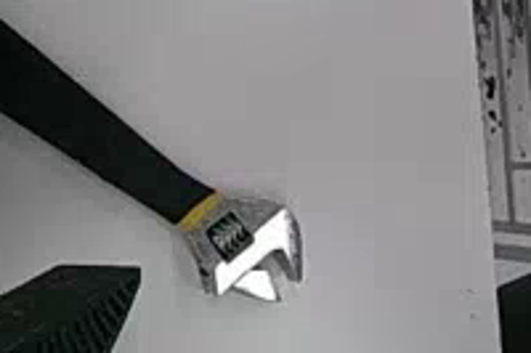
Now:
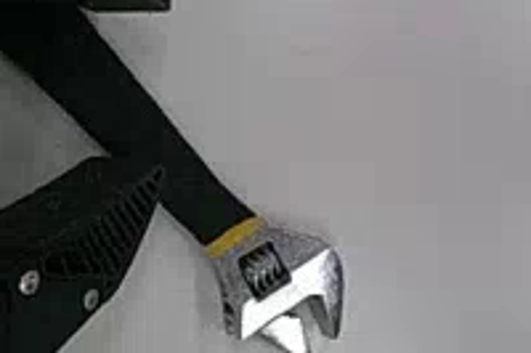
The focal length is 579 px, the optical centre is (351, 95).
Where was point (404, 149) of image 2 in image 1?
[347, 115]
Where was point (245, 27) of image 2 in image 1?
[200, 11]
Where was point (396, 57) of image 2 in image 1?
[337, 33]
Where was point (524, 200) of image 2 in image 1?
[459, 158]
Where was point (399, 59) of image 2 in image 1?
[340, 35]
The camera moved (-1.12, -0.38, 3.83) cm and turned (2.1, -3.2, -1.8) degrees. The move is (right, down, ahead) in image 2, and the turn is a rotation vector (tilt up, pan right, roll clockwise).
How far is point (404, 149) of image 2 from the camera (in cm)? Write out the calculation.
In image 1: (347, 115)
Lens distortion: small
Without the rotation = (347, 115) rotated by (-2.1, 3.2, 1.8) degrees = (378, 137)
Disparity in x = 378 - 404 = -26 px
Pixels from centre = 378 - 351 = 27 px
Depth = (focal length · move right - pixels from centre · move ahead) / disparity = (579 · (-1.12) - 27 · 3.83) / (-26) = (-648.48 - 103.41) / (-26) = -751.89 / (-26) = 28.9 cm
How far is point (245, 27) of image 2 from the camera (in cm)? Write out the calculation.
In image 1: (200, 11)
Lens distortion: small
Without the rotation = (200, 11) rotated by (-2.1, 3.2, 1.8) degrees = (237, 29)
Disparity in x = 237 - 245 = -8 px, too small to triangulate
Depth ≈ 22.8 cm
